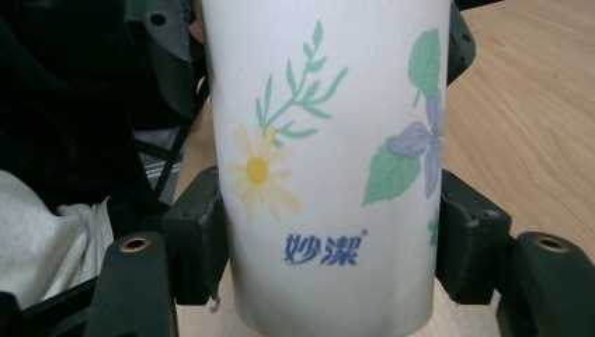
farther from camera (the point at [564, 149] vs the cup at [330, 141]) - the point at [564, 149]
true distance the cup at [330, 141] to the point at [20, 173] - 0.336 metres
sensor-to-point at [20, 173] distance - 0.276 metres
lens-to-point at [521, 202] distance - 0.223 metres
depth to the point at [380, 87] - 0.059 metres
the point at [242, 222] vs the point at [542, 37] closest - the point at [242, 222]
